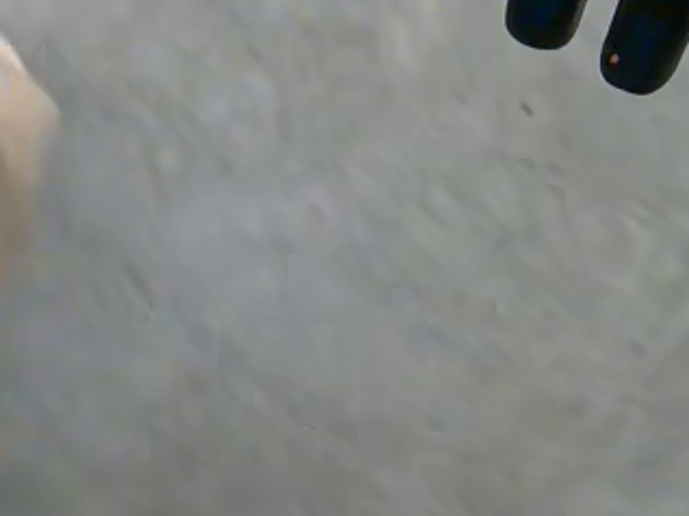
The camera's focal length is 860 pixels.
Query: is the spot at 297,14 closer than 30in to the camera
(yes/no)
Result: Yes.
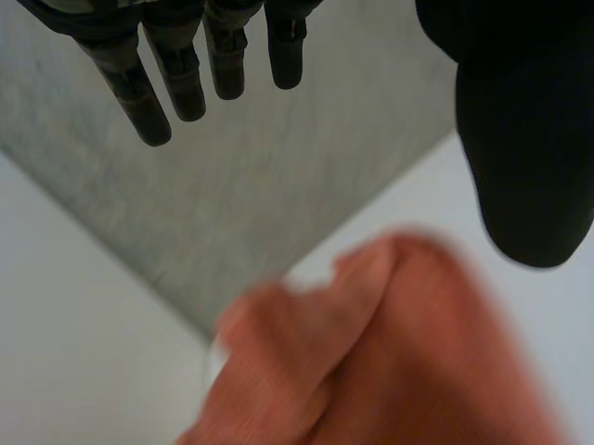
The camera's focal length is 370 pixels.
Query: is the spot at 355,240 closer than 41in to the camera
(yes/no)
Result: Yes.
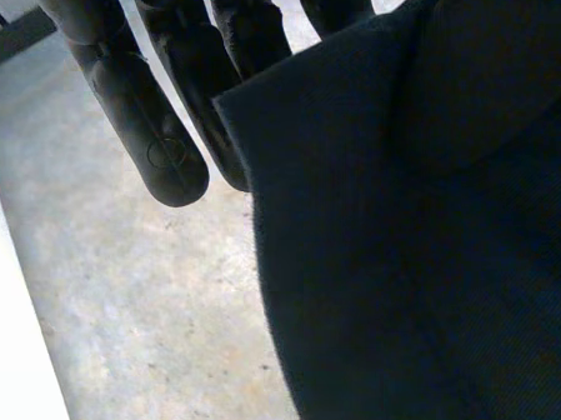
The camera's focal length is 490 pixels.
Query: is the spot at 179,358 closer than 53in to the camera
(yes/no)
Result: Yes.
